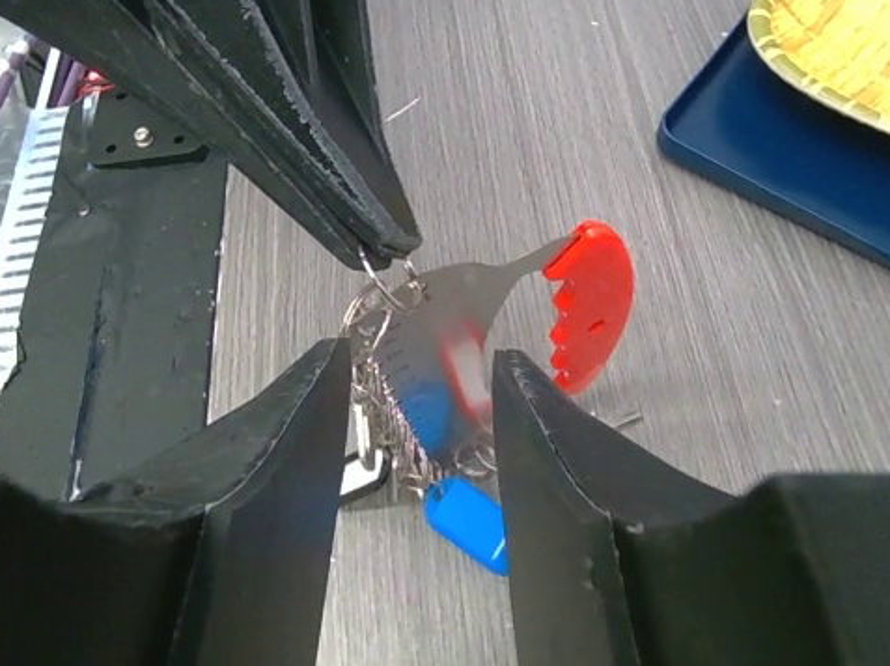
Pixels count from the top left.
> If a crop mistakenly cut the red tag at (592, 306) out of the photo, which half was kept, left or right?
Left
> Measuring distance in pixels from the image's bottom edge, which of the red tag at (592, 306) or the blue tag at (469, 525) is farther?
The red tag
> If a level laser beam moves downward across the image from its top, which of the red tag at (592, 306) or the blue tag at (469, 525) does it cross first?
The red tag
